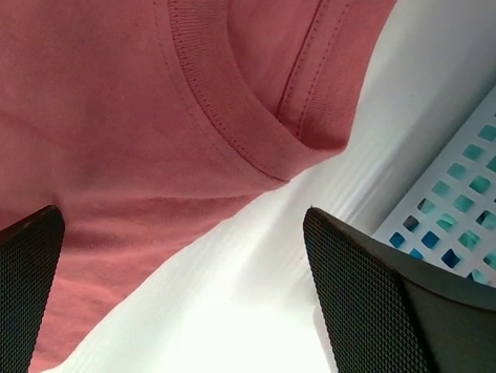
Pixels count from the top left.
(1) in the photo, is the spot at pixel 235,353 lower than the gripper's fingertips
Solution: Yes.
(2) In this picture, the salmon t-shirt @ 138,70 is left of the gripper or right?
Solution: Left, no doubt.
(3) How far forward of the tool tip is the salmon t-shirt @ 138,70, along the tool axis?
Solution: The salmon t-shirt @ 138,70 is 1.1in ahead.
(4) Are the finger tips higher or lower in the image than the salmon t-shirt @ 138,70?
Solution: In the image, the finger tips appear lower than the salmon t-shirt @ 138,70.
